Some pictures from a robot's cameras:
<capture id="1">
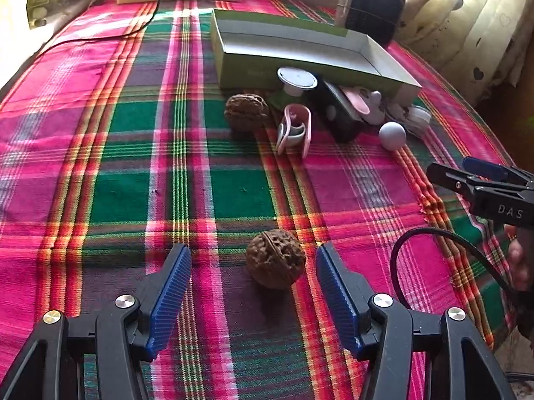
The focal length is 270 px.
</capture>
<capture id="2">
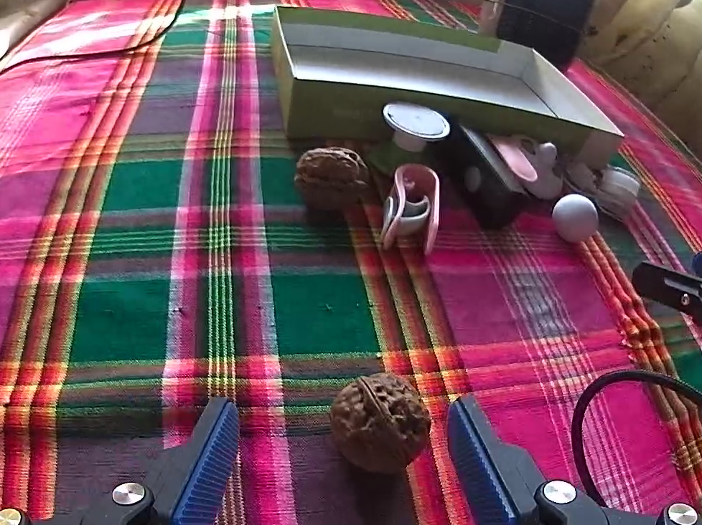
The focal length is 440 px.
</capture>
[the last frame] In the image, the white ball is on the right.
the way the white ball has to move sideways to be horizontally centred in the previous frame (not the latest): left.
